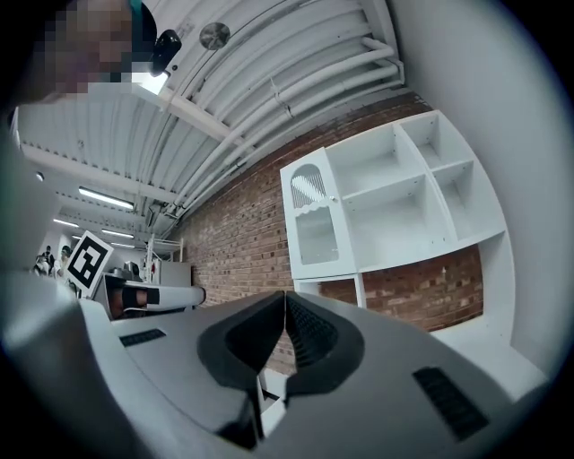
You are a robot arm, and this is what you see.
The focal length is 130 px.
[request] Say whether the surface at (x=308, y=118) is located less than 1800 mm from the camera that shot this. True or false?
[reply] true
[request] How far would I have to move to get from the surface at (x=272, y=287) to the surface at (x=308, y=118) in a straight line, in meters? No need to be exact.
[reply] approximately 1.46 m
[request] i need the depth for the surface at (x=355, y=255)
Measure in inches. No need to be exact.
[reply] approximately 20 in
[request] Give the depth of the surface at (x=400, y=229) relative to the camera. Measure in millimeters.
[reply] approximately 578 mm
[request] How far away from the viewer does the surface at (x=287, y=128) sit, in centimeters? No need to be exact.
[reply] approximately 110 cm
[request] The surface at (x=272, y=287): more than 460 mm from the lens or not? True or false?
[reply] true
